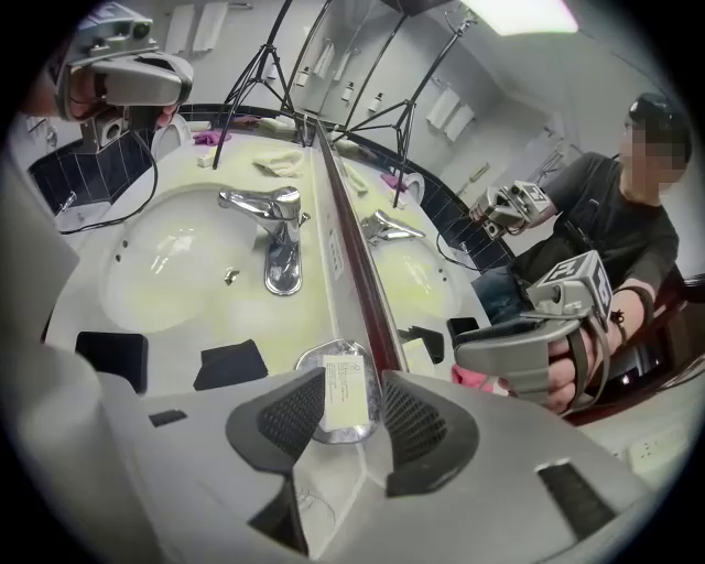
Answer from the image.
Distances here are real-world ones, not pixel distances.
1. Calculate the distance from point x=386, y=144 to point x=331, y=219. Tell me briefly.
Straight line: 1482 mm.
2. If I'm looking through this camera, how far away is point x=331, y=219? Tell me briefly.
327 mm or so.
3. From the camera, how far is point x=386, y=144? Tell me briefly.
1218 mm.
